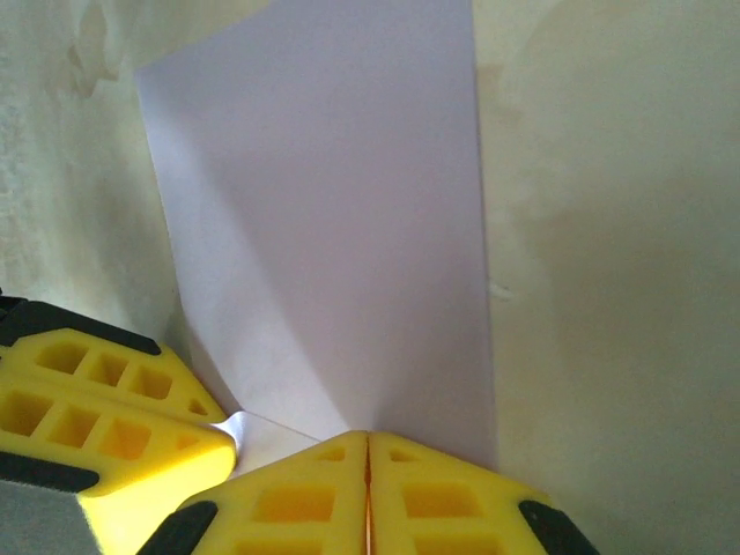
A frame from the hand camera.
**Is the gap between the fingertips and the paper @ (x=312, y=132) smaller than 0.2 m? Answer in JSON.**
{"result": true}

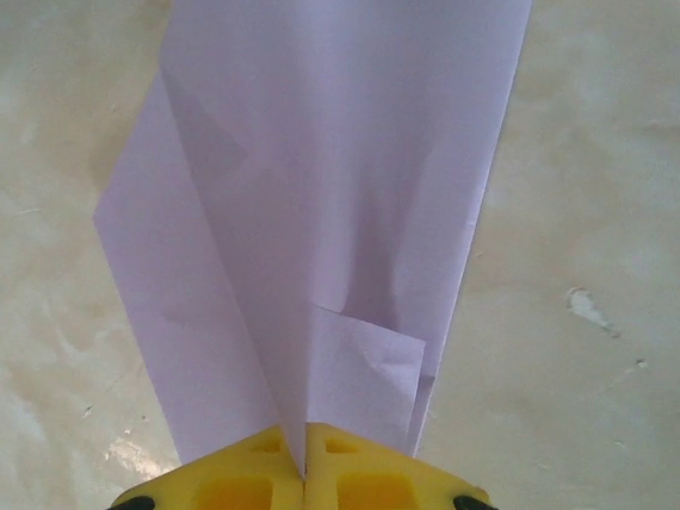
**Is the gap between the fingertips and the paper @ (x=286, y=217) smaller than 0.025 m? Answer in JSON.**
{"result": false}

